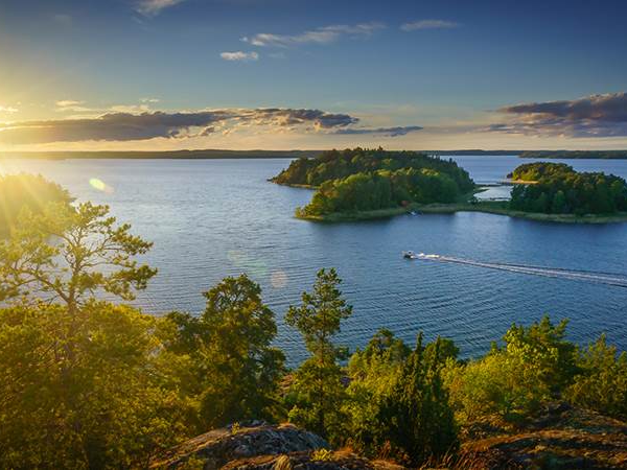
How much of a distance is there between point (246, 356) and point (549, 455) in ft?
56.7

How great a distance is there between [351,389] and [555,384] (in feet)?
53.9

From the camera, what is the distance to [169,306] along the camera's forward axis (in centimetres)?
7648

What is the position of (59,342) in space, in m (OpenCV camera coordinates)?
(-8.78, 3.71, 17.01)

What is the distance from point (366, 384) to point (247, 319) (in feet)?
45.1

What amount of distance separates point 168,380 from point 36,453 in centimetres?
1549

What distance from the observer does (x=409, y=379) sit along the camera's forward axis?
22.4 meters

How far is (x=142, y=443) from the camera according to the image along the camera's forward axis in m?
17.1

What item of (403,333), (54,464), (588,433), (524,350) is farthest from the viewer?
(403,333)

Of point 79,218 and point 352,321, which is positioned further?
point 352,321

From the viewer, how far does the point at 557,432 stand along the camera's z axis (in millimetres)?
23621

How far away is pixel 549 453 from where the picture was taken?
1993 cm

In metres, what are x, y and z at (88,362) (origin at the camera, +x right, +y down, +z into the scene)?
(-7.44, 4.24, 16.29)

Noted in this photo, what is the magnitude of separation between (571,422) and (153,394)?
70.6 ft

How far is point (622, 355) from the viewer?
4141cm

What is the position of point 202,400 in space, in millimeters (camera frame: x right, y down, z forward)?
(-6434, 9589, 28602)

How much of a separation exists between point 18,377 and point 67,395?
166cm

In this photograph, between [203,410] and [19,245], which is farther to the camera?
[203,410]

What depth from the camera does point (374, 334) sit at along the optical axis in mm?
67934

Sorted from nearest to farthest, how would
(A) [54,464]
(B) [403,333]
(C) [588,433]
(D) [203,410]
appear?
(A) [54,464]
(C) [588,433]
(D) [203,410]
(B) [403,333]

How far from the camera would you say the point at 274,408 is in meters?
32.0

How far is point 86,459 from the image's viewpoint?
16010 mm

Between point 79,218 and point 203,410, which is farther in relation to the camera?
point 203,410
